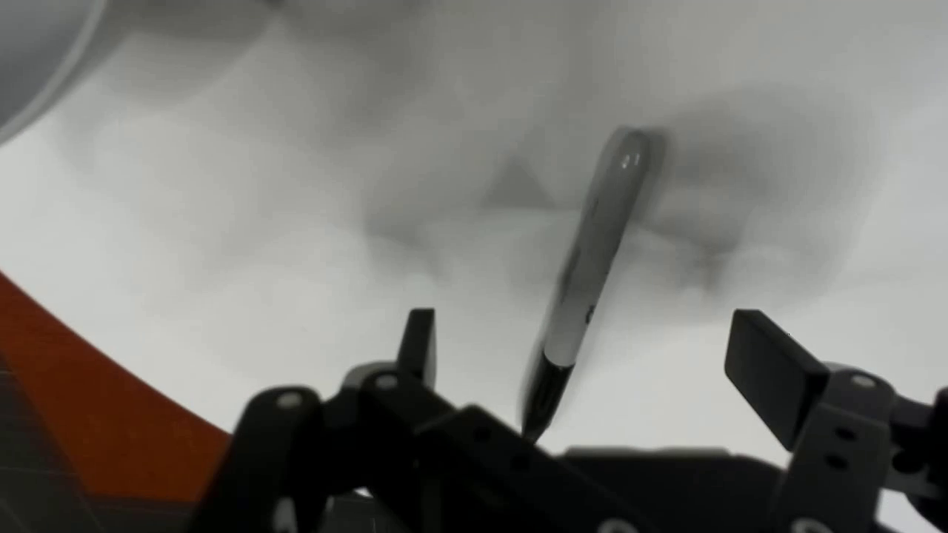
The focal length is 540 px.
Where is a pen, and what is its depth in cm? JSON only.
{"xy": [623, 158], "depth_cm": 15.4}
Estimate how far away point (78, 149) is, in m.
0.163
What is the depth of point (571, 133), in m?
0.154
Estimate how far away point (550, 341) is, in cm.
19.4
